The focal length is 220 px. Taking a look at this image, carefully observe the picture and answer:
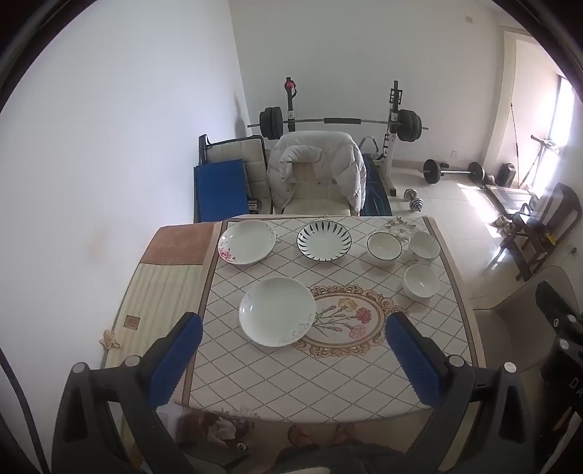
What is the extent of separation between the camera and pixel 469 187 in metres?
2.009

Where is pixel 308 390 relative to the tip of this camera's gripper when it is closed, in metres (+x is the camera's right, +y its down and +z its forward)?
(0.039, 0.290, 0.304)

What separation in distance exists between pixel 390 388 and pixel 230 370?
1.272 feet

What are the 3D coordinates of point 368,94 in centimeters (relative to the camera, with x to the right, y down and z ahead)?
(74.5, -149.5, 170.1)

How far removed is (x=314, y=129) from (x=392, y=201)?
1025 mm

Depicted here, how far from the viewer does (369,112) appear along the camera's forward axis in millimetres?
1850

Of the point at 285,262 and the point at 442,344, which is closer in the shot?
the point at 442,344

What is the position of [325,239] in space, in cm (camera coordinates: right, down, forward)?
(11.2, -3.1, 73.0)

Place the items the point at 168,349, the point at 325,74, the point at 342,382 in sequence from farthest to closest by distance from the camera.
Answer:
the point at 325,74 > the point at 342,382 > the point at 168,349

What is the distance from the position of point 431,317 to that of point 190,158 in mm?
1305

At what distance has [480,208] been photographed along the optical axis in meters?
1.764

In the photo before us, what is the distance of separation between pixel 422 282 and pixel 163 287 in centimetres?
83.0

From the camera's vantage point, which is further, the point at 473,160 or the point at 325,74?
the point at 473,160

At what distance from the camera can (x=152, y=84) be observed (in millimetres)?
627

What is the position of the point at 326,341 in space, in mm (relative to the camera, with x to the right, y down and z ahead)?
(85, 229, 511)

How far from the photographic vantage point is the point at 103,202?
0.525 m

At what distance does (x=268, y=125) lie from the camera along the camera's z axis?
5.388 ft

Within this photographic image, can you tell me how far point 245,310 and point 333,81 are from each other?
210.3cm

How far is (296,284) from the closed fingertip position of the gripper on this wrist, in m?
0.494

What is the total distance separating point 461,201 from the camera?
1.849 metres

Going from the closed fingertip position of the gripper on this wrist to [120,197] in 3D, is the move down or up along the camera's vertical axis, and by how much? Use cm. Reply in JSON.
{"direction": "up", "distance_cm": 21.7}

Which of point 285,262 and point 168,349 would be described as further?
point 285,262

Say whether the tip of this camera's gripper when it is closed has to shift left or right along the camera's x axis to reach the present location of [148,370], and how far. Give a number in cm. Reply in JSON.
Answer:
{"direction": "left", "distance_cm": 6.8}

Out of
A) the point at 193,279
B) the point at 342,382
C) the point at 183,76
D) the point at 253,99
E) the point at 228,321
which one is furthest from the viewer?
the point at 253,99

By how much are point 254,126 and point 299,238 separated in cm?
157.1

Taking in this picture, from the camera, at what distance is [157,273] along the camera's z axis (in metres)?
0.696

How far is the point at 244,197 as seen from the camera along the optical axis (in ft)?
3.968
